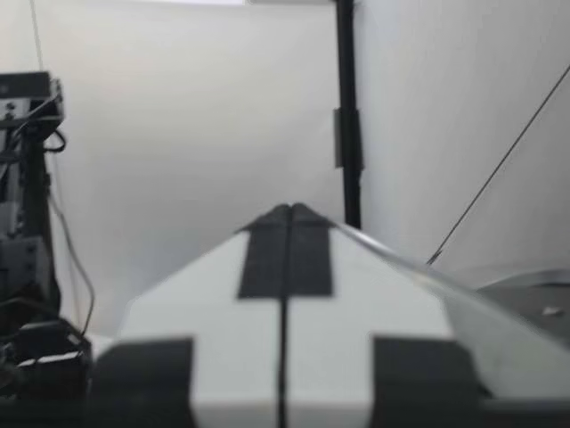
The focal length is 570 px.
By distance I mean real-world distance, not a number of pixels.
The straight-line distance between point 287,149 and point 189,301 is 74 cm.
Measured in 3D, the distance from point 553,116 to point 533,172 is 5 cm.
From the camera's viewpoint, the closer of point 407,218 and point 287,149 is point 407,218.
The distance between the lens and point 135,86 is 82 cm.
Point 135,86 lies at a distance from point 407,218 of about 43 cm.
Looking at point 553,116 and point 230,267, the camera sits closer to point 230,267.
Along the camera's viewing axis, point 189,301 is 8 cm out.
Relative to the camera, point 533,172 sits at a depth of 49 cm.
